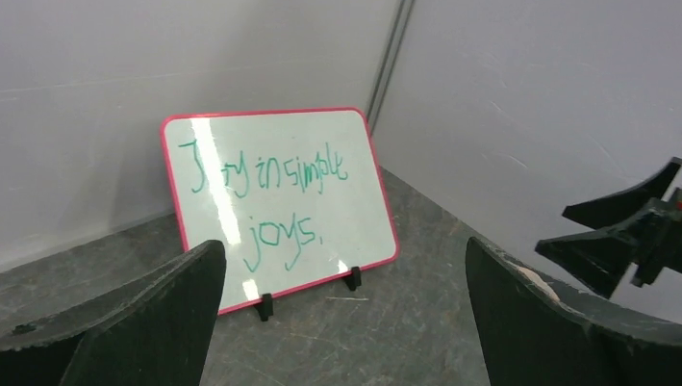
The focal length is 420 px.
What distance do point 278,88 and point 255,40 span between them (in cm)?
11.2

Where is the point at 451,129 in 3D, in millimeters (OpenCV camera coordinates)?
(242, -139, 907)

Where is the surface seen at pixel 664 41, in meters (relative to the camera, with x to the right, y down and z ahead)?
(0.491, -0.230, 0.618)

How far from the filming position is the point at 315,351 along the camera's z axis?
0.568 m

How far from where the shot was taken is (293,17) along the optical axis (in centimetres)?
71.5

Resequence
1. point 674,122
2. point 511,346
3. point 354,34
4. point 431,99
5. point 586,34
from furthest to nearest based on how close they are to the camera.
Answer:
point 431,99, point 354,34, point 586,34, point 674,122, point 511,346

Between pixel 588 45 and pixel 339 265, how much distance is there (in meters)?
0.554

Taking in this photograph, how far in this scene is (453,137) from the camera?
2.977 ft

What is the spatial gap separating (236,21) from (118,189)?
0.319m

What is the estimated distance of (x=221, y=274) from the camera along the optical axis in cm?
14.6

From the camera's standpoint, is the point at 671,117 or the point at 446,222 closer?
the point at 671,117

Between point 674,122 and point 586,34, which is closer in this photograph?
point 674,122

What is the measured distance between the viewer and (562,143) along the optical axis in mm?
759

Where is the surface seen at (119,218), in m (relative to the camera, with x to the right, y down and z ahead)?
(-0.358, 0.042, 0.675)

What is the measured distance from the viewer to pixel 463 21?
2.698 ft

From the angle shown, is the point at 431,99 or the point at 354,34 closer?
the point at 354,34

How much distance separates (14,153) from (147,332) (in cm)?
57.1

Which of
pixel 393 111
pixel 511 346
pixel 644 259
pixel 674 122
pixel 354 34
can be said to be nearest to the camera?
pixel 511 346

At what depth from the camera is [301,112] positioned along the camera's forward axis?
688 mm

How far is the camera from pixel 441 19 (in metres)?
0.853

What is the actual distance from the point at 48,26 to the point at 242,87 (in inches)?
11.57

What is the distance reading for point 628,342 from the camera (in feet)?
0.202

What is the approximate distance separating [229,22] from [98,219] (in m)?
0.368
